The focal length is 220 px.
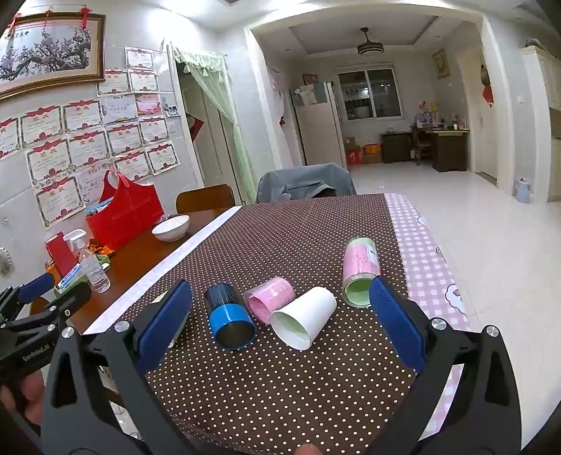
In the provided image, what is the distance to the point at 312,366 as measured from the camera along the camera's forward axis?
26.4cm

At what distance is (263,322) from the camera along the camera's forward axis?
14.15 inches

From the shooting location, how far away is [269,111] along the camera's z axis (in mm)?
2282

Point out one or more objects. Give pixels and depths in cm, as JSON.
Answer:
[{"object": "pink cup", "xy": [270, 296], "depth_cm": 34.2}, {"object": "black-and-blue cup", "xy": [228, 318], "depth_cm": 30.0}, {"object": "white cup", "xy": [304, 320], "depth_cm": 27.1}, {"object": "pink-and-green cup", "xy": [359, 269], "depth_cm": 33.3}]

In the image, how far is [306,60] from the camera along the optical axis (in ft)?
12.673

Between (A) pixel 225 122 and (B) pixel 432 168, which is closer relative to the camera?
(A) pixel 225 122

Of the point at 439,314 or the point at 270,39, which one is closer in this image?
the point at 439,314

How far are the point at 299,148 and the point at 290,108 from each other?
0.725 m

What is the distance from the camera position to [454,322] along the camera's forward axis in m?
0.240

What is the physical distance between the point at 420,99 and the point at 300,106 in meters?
2.812

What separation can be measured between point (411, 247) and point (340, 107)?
4876mm

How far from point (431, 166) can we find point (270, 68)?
329.2 centimetres

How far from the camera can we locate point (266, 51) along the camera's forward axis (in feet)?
8.536

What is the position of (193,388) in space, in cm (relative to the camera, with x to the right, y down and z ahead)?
(-12.7, 23.9, 24.4)

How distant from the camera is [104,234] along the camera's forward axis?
2.618 feet

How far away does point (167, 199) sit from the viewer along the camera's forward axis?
143.1cm

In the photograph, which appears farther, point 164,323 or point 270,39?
point 270,39

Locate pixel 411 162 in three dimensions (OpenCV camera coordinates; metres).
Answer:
(2.660, -1.281, 3.812)
